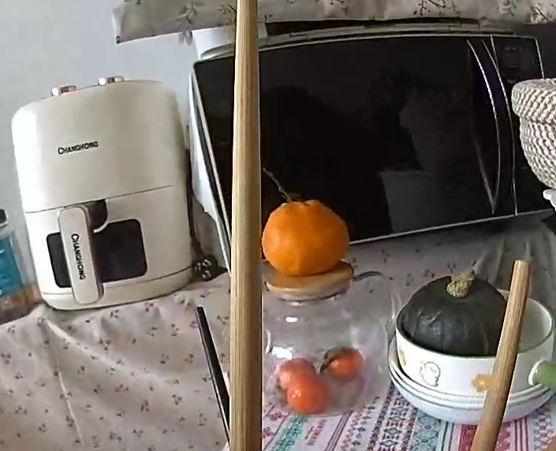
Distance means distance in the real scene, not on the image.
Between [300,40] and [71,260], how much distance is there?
0.36 metres

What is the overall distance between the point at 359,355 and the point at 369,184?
0.20m

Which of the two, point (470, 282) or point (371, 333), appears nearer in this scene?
point (470, 282)

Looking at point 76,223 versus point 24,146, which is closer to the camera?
point 76,223

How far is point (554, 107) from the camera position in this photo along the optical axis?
1.233 feet

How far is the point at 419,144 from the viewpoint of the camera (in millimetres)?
570

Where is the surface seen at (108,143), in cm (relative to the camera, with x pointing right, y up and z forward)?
(-20.4, 10.9, 57.2)

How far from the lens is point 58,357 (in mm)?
581

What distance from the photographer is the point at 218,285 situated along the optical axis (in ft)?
2.03

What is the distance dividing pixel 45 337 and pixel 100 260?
5.20 inches

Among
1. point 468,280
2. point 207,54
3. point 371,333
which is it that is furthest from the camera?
point 207,54

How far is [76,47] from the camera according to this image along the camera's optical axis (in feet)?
2.59

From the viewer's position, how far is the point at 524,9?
1.704ft

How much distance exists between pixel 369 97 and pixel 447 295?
257mm

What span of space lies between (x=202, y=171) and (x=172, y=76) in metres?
0.32

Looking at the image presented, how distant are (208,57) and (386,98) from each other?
0.676 ft

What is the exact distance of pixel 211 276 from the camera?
643 millimetres

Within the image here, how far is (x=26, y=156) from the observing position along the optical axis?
1.896ft

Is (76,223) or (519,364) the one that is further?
(76,223)

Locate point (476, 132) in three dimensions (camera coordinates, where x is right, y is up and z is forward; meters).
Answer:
(0.249, 0.129, 0.577)

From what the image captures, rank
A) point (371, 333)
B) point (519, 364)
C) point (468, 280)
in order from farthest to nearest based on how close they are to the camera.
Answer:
point (371, 333), point (468, 280), point (519, 364)

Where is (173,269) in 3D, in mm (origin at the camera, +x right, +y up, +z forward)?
(-136, -55, 624)

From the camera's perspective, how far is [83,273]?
1.733ft
